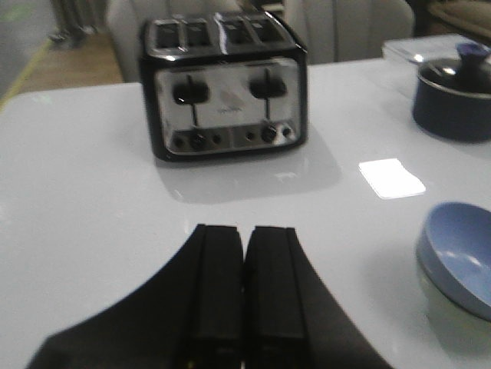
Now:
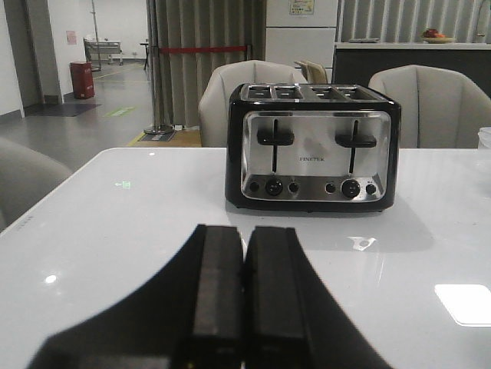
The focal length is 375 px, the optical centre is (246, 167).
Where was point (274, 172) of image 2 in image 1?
[195, 126]
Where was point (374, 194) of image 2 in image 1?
[290, 138]
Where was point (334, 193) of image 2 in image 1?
[255, 140]
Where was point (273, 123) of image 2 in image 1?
[186, 78]
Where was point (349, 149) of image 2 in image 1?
[263, 98]
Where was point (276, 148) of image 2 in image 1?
[194, 104]
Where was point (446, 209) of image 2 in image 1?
[353, 135]
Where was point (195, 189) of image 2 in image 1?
[119, 143]
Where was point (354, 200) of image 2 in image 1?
[273, 144]
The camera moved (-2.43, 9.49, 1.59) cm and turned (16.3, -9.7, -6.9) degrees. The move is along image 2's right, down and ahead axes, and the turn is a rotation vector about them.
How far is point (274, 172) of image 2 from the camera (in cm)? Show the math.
Match in image 1: (195, 126)
Lens distortion: small
Without the rotation = (195, 126) rotated by (-16.3, 9.7, 6.9) degrees = (258, 231)
Parallax in y = 231 - 172 = 59 px
Pixels from centre = 231 - 167 = 64 px
Depth = (focal length × move down - pixels from centre × move ahead) / parallax = (375 × 9.49 - 64 × 1.59) / 59 = (3558.75 - 101.76) / 59 = 3456.99 / 59 = 58.6 cm
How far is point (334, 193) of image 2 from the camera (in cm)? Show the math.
Match in image 1: (255, 140)
Lens distortion: small
Without the rotation = (255, 140) rotated by (-16.3, 9.7, 6.9) degrees = (317, 254)
Parallax in y = 254 - 193 = 61 px
Pixels from centre = 254 - 167 = 87 px
Depth = (focal length × move down - pixels from centre × move ahead) / parallax = (375 × 9.49 - 87 × 1.59) / 61 = (3558.75 - 138.33) / 61 = 3420.42 / 61 = 56.1 cm
